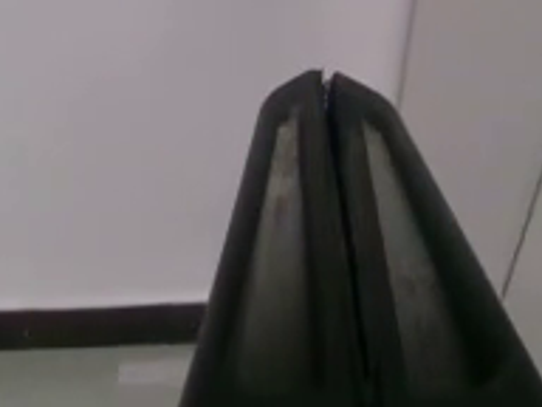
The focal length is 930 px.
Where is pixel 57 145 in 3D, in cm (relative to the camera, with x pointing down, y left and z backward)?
(-6.1, 22.0, -95.2)

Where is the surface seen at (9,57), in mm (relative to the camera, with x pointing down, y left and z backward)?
(-138, 246, -864)

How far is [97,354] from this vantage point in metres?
1.190

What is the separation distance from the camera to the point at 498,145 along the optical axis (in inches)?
25.05

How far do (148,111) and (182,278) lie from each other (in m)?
0.268

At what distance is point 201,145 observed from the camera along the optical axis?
965 millimetres

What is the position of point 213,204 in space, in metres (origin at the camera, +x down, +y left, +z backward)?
(0.000, 0.064, -1.030)

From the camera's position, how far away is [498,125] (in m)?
0.633

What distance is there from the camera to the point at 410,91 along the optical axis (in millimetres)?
869

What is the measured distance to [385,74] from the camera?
2.965ft

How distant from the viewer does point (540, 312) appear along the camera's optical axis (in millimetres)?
682

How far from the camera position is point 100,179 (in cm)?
99.1

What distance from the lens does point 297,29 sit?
862 millimetres
